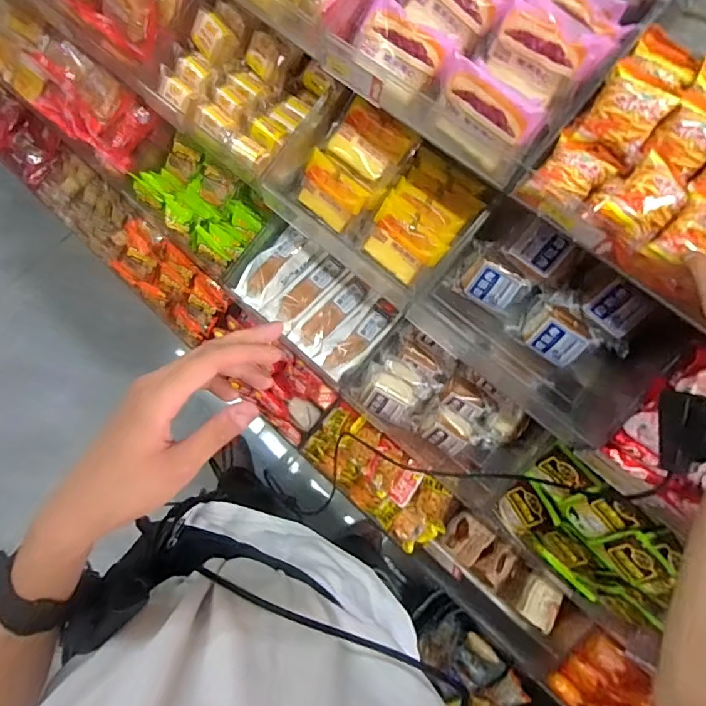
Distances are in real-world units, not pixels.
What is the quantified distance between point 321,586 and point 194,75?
2.650 ft

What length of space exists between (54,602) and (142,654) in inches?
2.79

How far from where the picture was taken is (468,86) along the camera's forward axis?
0.55 metres

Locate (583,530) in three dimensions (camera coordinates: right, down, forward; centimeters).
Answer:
(37.9, 28.7, 90.0)

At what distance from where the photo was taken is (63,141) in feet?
3.53

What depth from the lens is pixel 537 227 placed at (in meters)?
0.72

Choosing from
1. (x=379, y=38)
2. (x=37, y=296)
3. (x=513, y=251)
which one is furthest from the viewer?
(x=37, y=296)

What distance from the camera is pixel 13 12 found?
0.97 metres

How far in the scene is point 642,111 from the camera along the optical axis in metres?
0.53

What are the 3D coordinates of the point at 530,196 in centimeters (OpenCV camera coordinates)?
(20.7, -19.0, 57.7)

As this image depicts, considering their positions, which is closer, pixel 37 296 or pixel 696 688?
pixel 696 688

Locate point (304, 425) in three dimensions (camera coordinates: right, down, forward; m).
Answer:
(-0.112, 0.149, 1.074)

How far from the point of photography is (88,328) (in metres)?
1.87

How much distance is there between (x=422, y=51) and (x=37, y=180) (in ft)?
3.42

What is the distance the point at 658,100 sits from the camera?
1.712ft

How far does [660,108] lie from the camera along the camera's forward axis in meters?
0.52

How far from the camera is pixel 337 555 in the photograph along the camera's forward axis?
60.8cm

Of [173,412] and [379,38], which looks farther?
[379,38]

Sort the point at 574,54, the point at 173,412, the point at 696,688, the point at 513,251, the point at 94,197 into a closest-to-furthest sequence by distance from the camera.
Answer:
the point at 173,412
the point at 696,688
the point at 574,54
the point at 513,251
the point at 94,197

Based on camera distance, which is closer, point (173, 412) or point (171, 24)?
point (173, 412)

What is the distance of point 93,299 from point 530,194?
5.920 feet

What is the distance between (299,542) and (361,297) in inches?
19.93

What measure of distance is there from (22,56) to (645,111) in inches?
48.66
